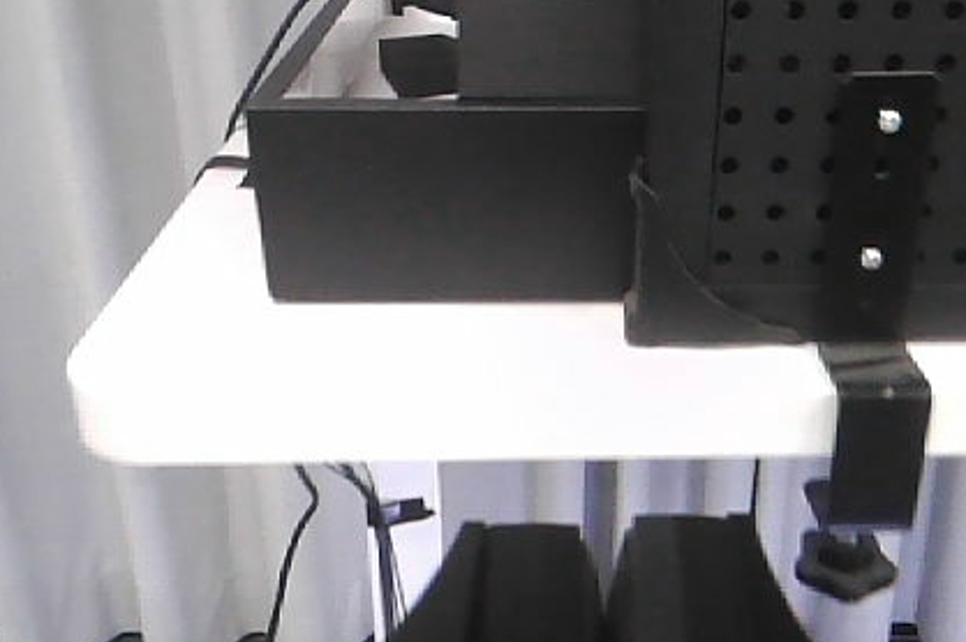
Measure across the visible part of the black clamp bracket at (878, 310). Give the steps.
Actual span ≈ 17.9 cm
Edge pixels: (853, 598), (900, 75)
Span in the image = √((900 − 853)² + (598 − 75)²) = 525 px
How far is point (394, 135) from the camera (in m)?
0.386
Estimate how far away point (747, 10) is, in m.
0.341
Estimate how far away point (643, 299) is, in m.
0.380
